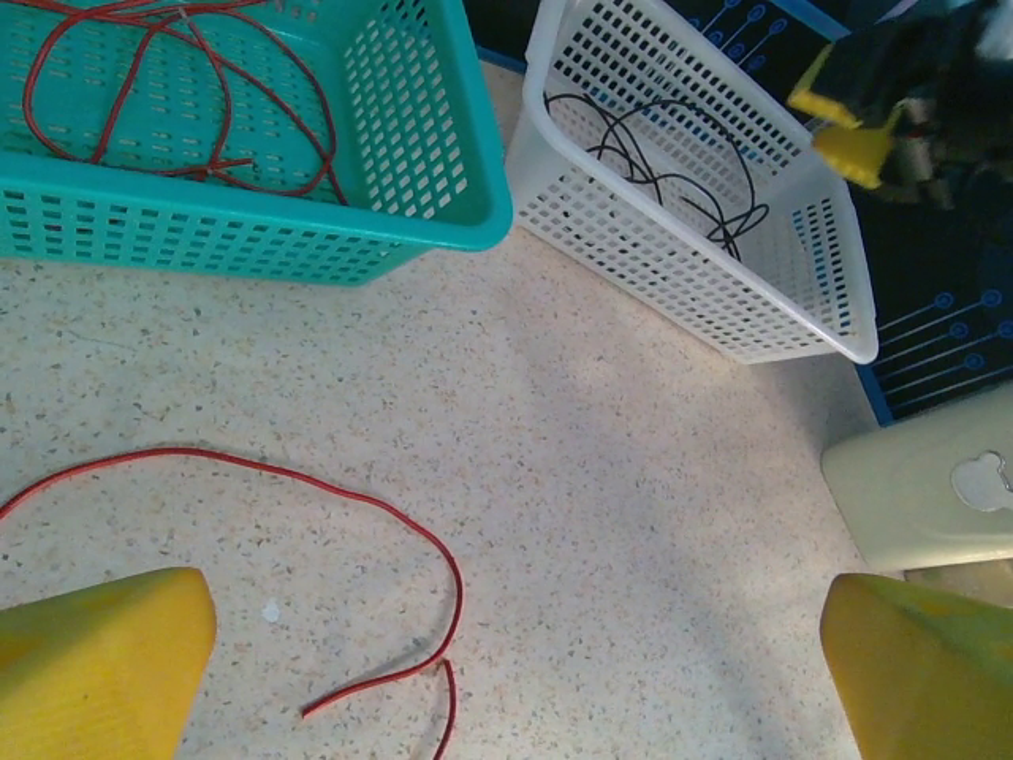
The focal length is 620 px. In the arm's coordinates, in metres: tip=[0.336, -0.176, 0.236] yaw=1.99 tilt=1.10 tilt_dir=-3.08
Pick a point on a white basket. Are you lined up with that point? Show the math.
White basket: at (644, 241)
Where the gripper would land, going straight down: (219, 676)
Offset right in the picture ≈ 0.199 m
Offset up in the picture ≈ 0.278 m
Picture right, in the arm's axes = (cos(yaw), sin(yaw)) = (cos(1.99), sin(1.99)) = (-0.407, 0.913)
Picture up, in the arm's axes = (-sin(yaw), cos(yaw)) = (-0.913, -0.407)
Move = offset right × picture right + offset up × picture up = 0.199 × (-0.407, 0.913) + 0.278 × (-0.913, -0.407) = (-0.335, 0.069) m
Goal = tip + move = (0.336, -0.176) + (-0.335, 0.069) = (0.001, -0.107) m
Distance to move = √((-0.335)² + 0.069²) = 0.342 m
Lined up (within 0.02 m)? 0.342 ≥ 0.02, so no
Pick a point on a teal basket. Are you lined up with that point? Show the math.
Teal basket: at (396, 64)
Where the gripper would land, going straight down: (219, 676)
Offset right in the picture ≈ 0.012 m
Offset up in the picture ≈ 0.336 m
Picture right, in the arm's axes = (cos(yaw), sin(yaw)) = (cos(1.99), sin(1.99)) = (-0.407, 0.913)
Picture up, in the arm's axes = (-sin(yaw), cos(yaw)) = (-0.913, -0.407)
Move = offset right × picture right + offset up × picture up = 0.012 × (-0.407, 0.913) + 0.336 × (-0.913, -0.407) = (-0.312, -0.126) m
Goal = tip + move = (0.336, -0.176) + (-0.312, -0.126) = (0.024, -0.302) m
Distance to move = √((-0.312)² + (-0.126)²) = 0.336 m
Lined up (within 0.02 m)? 0.336 ≥ 0.02, so no
